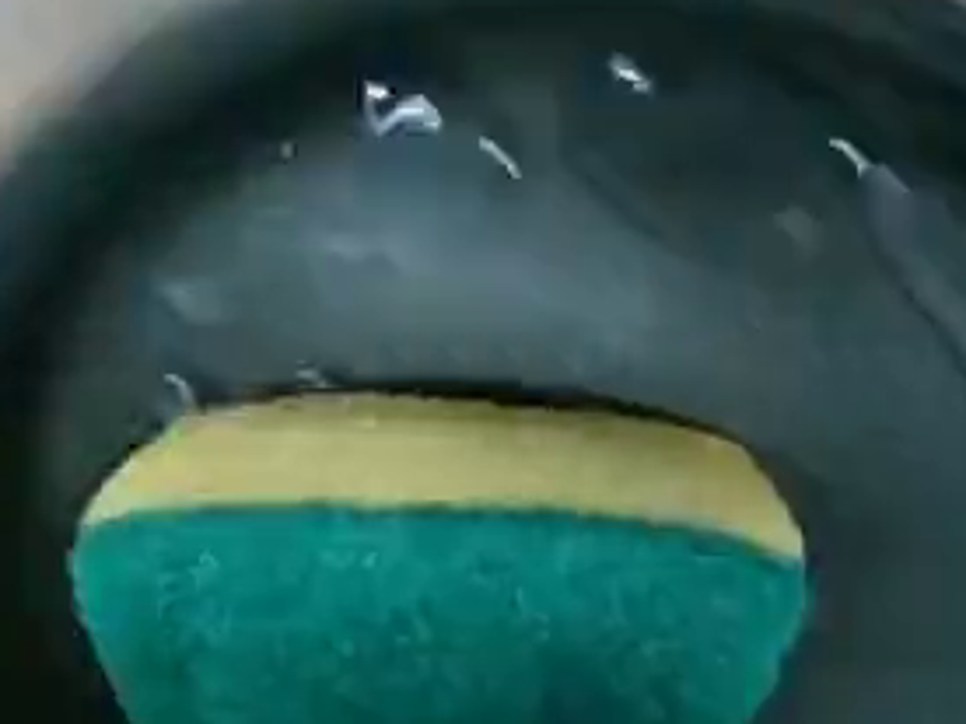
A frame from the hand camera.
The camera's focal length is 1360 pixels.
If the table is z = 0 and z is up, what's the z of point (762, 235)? 0.0 cm
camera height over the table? 14.5 cm
